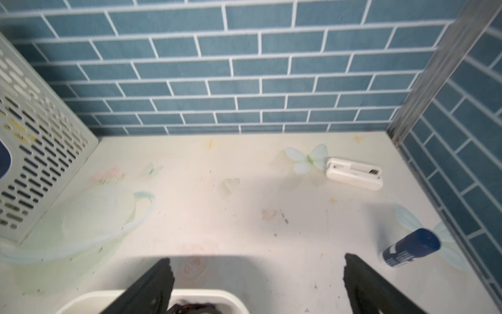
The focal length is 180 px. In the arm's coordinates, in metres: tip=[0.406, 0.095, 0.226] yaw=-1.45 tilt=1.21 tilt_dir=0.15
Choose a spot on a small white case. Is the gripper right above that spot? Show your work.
Small white case: at (361, 174)
Spot straight below the gripper: (262, 307)
Error right in the picture ≈ 0.202 m
Error up in the picture ≈ 0.190 m
Picture right, in the arm's axes = (cos(yaw), sin(yaw)) = (cos(-1.45), sin(-1.45)) = (0.121, -0.993)
Picture up, in the arm's axes = (-sin(yaw), cos(yaw)) = (0.993, 0.121)
Move = error right * picture right + error up * picture up = 0.202 * (0.121, -0.993) + 0.190 * (0.993, 0.121) = (0.213, -0.178) m
Target = tip + move = (0.406, 0.095) + (0.213, -0.178) = (0.619, -0.083) m
Length of the move = sqrt(0.213^2 + (-0.178)^2) = 0.278 m
Lined up (within 0.02 m)? 0.278 >= 0.02, so no
